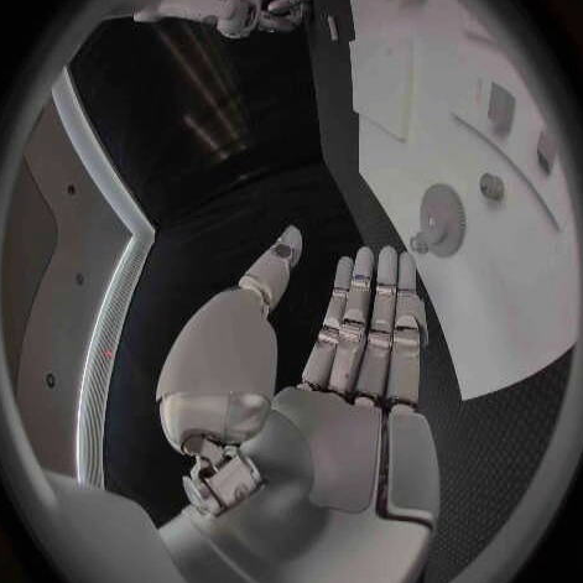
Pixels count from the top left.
whats closer to the camera the spot at 155,234 or the spot at 431,315 spot at 431,315
Checking: how far is the spot at 310,181 from my camera right now? (in centimeters) Digits only. 128.8
What's the range from the camera to the spot at 412,225? (in centimeters) Digits only. 18.9
Which is nearer in depth, the spot at 172,194 or the spot at 264,232? spot at 264,232
